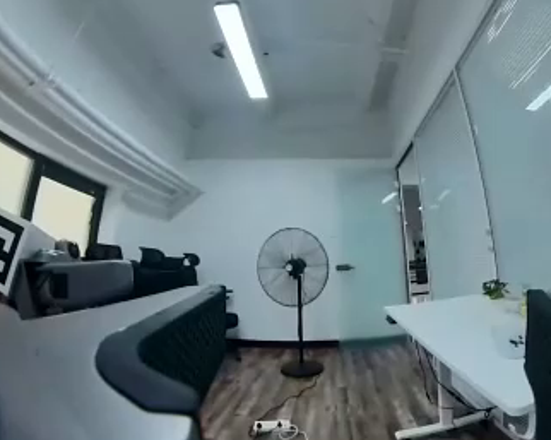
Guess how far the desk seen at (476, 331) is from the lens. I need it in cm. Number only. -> 68.0
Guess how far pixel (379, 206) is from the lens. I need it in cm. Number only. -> 314.0
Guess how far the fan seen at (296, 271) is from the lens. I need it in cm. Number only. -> 264.6
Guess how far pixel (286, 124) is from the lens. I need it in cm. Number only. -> 367.9
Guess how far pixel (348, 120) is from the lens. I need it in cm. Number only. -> 348.3
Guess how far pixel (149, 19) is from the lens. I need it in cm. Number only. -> 222.6
